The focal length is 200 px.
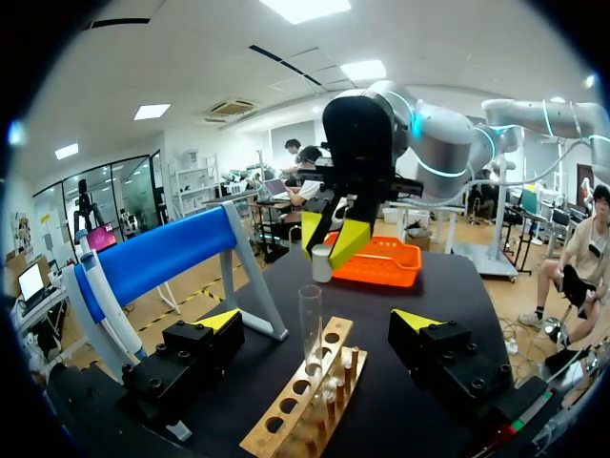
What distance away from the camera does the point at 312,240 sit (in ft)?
0.547

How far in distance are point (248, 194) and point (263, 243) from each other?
1.267 m

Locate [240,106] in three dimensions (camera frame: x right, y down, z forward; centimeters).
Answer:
(-147.7, -266.0, 326.6)

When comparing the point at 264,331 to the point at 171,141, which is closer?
the point at 264,331

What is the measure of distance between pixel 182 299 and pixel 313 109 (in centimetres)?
463.3

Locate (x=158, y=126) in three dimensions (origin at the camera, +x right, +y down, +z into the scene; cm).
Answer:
(-338.5, -243.8, 292.5)

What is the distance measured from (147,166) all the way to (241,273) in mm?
4691

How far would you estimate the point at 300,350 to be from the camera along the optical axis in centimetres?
34.0

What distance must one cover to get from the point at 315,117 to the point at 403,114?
225.43 inches

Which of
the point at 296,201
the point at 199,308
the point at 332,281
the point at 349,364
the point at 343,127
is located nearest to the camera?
the point at 343,127

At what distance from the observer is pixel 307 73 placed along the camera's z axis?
2.381 m

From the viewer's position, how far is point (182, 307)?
5.198ft

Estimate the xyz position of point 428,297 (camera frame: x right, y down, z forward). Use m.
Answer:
(0.289, 0.149, 0.436)

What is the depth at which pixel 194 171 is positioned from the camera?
13.175ft

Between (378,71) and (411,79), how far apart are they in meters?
0.749

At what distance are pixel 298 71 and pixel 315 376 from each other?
10.995 ft

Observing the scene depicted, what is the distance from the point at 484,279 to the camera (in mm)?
1537

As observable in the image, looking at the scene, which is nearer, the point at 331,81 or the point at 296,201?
the point at 296,201

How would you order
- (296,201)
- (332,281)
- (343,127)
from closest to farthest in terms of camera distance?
(343,127) → (332,281) → (296,201)

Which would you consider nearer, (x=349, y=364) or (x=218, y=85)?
(x=349, y=364)

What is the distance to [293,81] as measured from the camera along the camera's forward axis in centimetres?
264.4

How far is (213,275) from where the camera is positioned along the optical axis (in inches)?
87.76

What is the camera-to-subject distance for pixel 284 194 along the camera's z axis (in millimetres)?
2412
